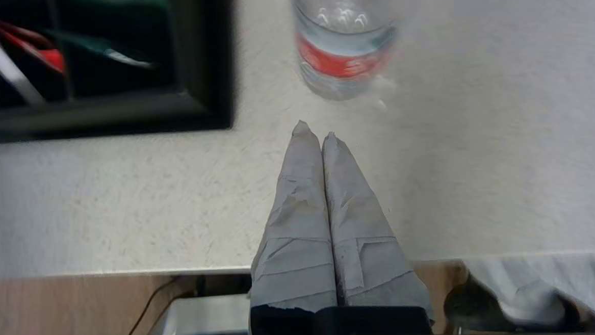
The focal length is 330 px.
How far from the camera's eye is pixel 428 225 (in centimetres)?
26.0

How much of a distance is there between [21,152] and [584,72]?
0.448 meters

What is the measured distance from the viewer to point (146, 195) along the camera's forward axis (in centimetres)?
25.9

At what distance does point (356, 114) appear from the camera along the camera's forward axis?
24.5 centimetres

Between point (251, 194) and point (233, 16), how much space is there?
0.467 feet

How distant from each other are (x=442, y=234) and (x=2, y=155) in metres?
0.373

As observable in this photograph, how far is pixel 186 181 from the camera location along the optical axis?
256 millimetres

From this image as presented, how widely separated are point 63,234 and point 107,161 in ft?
0.228

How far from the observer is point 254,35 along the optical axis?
0.848 feet

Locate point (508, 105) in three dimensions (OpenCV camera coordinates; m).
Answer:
(0.158, -0.047, 0.250)

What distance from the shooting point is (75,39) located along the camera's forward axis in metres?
0.212

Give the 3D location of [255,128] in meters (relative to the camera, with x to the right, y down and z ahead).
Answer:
(-0.033, -0.030, 0.252)

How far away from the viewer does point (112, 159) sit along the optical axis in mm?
264

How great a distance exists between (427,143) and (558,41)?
12.0cm

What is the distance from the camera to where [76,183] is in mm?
266

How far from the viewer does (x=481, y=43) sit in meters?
0.251

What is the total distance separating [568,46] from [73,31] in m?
0.348

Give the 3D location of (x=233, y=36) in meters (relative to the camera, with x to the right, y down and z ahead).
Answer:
(-0.051, -0.103, 0.260)
